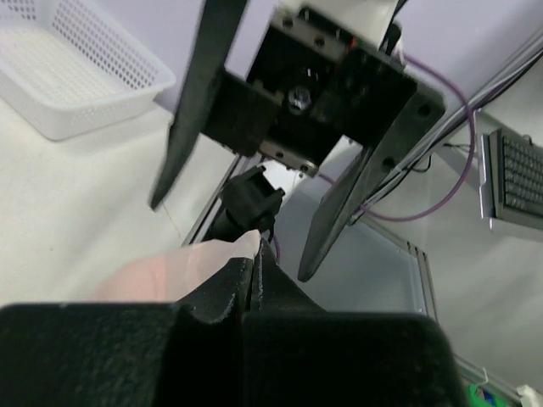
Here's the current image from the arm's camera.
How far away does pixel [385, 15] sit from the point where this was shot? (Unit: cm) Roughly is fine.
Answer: 18 centimeters.
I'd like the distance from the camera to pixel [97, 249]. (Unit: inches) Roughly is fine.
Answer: 18 inches.
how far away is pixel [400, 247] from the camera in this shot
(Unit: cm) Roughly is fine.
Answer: 89 centimeters.
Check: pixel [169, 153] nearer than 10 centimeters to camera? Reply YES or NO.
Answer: NO.
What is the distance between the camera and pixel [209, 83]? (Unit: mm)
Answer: 171 millimeters.
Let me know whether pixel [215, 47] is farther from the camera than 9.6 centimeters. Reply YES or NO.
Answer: YES.
